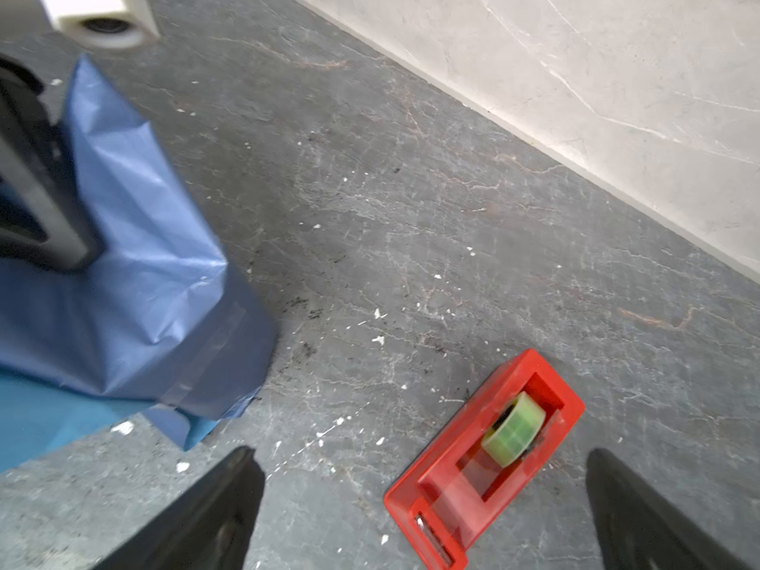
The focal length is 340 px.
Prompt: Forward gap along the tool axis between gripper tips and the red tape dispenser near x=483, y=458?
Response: Approx. 9.3 cm

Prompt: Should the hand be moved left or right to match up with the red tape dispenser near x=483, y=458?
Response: Right

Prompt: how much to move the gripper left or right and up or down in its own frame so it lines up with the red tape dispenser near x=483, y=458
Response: Right by 3.8 cm, then down by 12.5 cm

